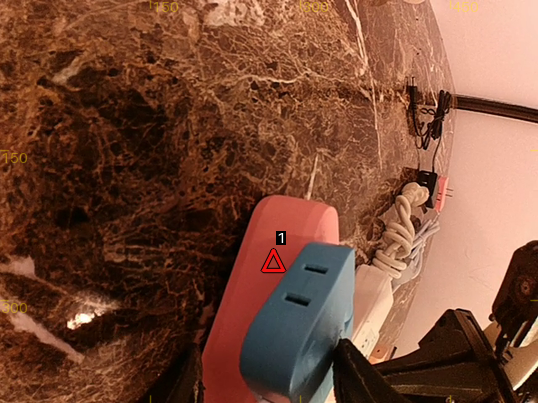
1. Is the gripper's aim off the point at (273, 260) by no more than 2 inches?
Yes
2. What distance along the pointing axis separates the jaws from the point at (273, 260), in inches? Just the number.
0.9
